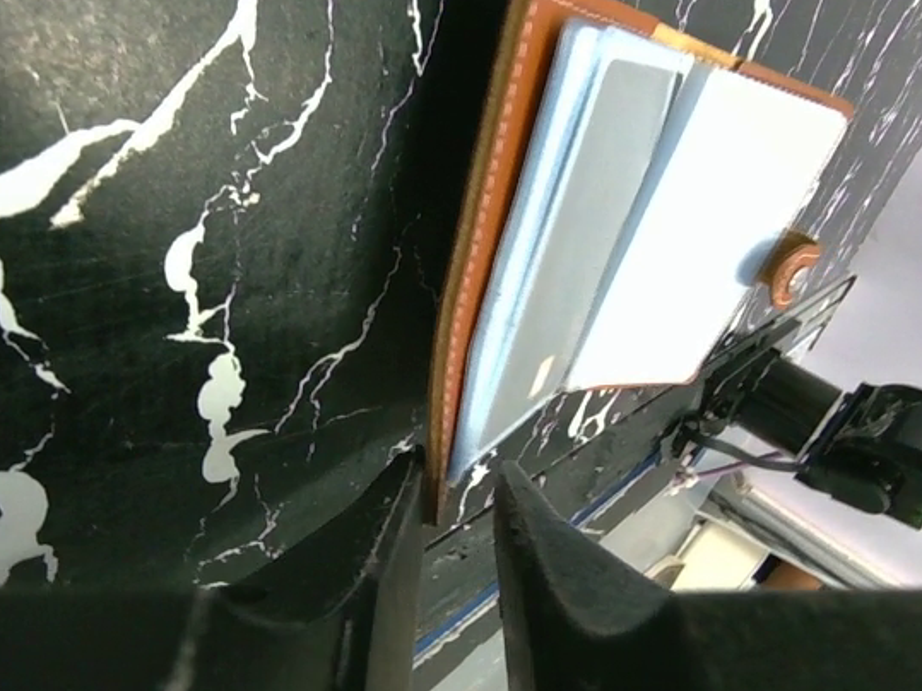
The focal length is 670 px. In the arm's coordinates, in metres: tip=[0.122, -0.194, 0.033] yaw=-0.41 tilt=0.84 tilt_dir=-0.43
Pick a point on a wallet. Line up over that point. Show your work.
Wallet: pixel (582, 170)
Where the gripper would land: (396, 414)
Offset right in the image ≈ 0.039 m
Offset up in the image ≈ 0.054 m
Image right, in the arm's axes = (cos(yaw), sin(yaw)) = (cos(-0.41), sin(-0.41)) = (0.917, -0.399)
Image up, in the arm's axes = (-sin(yaw), cos(yaw)) = (0.399, 0.917)
Move = offset right × image right + offset up × image up = 0.039 × (0.917, -0.399) + 0.054 × (0.399, 0.917) = (0.057, 0.034) m
Target = tip + move = (0.122, -0.194) + (0.057, 0.034) = (0.179, -0.160) m
Length of the move = √(0.057² + 0.034²) = 0.066 m
Already lined up (within 0.02 m)? 0.066 ≥ 0.02, so no
